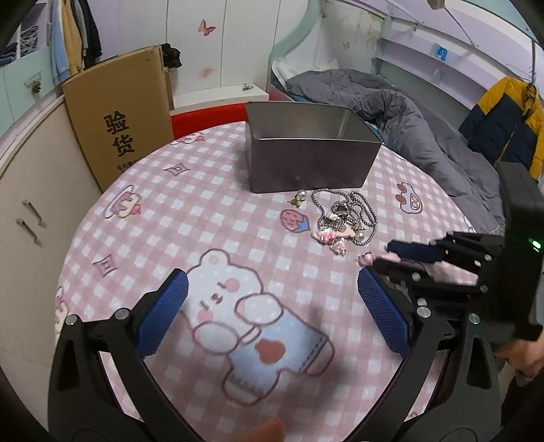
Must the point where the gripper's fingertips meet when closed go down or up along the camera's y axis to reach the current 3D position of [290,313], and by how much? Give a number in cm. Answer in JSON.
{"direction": "down", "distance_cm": 4.6}

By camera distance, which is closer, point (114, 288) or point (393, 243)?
point (114, 288)

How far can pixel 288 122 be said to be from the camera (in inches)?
10.47

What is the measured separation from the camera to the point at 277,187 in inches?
8.90

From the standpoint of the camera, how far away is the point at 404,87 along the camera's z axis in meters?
1.473

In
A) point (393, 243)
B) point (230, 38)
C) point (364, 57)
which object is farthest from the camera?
point (364, 57)

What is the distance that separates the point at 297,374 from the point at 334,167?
0.199m

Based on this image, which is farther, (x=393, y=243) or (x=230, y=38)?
(x=230, y=38)

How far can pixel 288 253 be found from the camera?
184 millimetres

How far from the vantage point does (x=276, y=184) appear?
0.223 m

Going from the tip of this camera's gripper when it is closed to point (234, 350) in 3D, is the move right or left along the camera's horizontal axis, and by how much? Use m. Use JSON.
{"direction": "left", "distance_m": 0.029}

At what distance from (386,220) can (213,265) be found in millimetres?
193

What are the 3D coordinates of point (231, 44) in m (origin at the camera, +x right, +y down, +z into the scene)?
(-0.303, -1.188, 1.141)

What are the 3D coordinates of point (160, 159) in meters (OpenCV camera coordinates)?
(-0.155, -0.069, 0.252)

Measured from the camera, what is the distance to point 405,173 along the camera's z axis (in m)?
0.292

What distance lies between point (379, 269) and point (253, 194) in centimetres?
15.0

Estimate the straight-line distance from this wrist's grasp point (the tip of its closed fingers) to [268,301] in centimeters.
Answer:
4.4

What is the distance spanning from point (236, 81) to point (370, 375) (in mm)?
1739

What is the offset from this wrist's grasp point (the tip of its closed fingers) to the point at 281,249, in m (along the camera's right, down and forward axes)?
(0.007, 0.001, 0.056)

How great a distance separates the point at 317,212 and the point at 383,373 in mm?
172

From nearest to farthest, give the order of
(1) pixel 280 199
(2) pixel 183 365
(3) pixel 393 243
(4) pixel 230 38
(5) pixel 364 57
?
(2) pixel 183 365 < (3) pixel 393 243 < (1) pixel 280 199 < (4) pixel 230 38 < (5) pixel 364 57

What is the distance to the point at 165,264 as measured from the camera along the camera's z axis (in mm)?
163

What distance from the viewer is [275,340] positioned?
13.4 cm

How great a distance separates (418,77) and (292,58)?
3.788 feet

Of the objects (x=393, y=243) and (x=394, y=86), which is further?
(x=394, y=86)

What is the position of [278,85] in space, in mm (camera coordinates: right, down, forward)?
(35, -914, 1359)

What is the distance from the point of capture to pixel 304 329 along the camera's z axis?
0.140m
